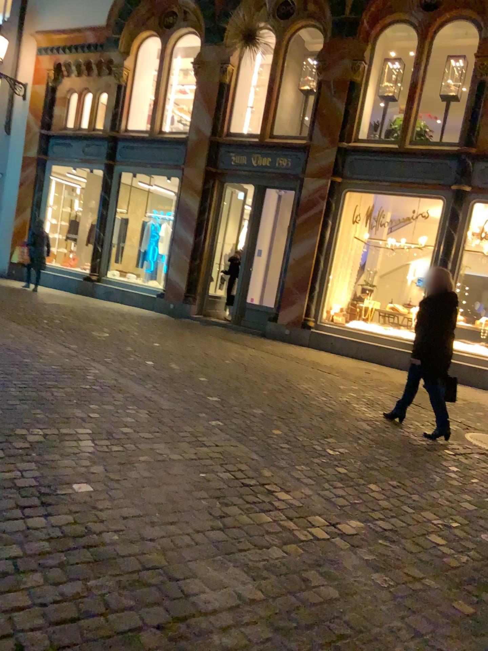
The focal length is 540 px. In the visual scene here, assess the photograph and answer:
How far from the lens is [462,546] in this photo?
2.96 meters

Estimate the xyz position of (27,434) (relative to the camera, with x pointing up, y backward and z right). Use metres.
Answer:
(-0.72, -3.34, -1.33)

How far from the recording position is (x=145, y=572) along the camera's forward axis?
216 centimetres

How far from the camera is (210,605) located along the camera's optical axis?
2.04m

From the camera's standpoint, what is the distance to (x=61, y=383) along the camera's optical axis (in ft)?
14.8

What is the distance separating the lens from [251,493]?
3.15m

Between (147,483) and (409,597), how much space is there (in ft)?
4.75

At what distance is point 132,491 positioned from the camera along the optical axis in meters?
2.87

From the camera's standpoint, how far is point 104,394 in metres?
4.54

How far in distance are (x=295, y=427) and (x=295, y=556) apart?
2.15 m

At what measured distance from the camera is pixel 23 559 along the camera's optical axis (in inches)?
82.0

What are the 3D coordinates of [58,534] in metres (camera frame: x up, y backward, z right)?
(-0.92, -2.31, -0.79)

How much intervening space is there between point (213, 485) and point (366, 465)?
54.1 inches

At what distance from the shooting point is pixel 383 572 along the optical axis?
2.54 meters

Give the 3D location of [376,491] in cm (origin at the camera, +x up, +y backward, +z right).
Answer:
(-113, -355, 87)
